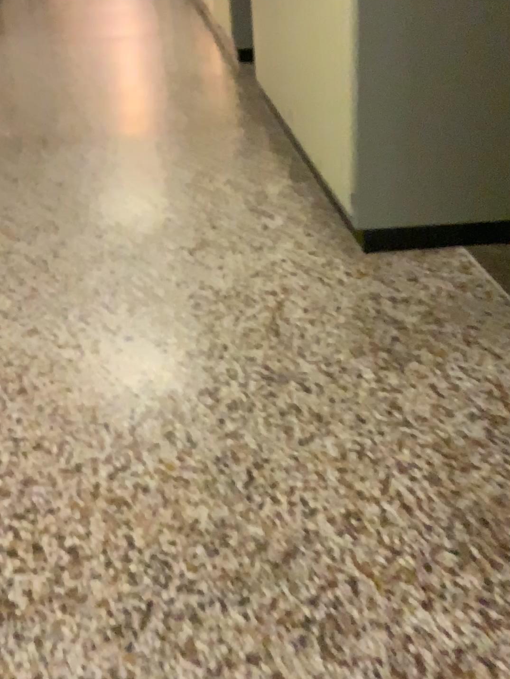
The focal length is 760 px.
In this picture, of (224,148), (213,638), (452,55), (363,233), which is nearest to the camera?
(213,638)

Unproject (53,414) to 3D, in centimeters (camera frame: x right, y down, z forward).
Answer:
(-56, 21, 216)

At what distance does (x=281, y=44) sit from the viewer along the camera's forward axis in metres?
3.73

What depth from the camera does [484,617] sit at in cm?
148

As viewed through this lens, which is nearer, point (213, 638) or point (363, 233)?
point (213, 638)

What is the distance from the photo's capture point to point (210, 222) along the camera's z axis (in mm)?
3219

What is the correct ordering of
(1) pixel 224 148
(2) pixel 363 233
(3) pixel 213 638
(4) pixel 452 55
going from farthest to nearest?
(1) pixel 224 148, (2) pixel 363 233, (4) pixel 452 55, (3) pixel 213 638

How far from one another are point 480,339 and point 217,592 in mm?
1169

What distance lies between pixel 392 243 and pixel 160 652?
1792mm

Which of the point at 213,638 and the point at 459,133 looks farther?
the point at 459,133

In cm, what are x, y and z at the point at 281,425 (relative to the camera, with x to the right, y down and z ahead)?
(7, 23, 203)

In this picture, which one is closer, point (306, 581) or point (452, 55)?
point (306, 581)

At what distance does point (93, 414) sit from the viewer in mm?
2141

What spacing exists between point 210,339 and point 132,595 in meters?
0.98

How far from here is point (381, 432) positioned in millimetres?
1971

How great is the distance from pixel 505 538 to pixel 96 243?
2.06m

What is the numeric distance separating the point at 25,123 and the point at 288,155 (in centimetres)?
185

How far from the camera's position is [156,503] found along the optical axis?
1823 mm

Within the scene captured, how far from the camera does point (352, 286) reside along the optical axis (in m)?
2.65

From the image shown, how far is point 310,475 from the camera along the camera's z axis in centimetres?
186

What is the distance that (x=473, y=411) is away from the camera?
2.02m

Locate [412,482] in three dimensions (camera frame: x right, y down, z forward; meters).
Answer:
(0.37, 0.34, 1.81)

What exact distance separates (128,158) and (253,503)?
269 centimetres
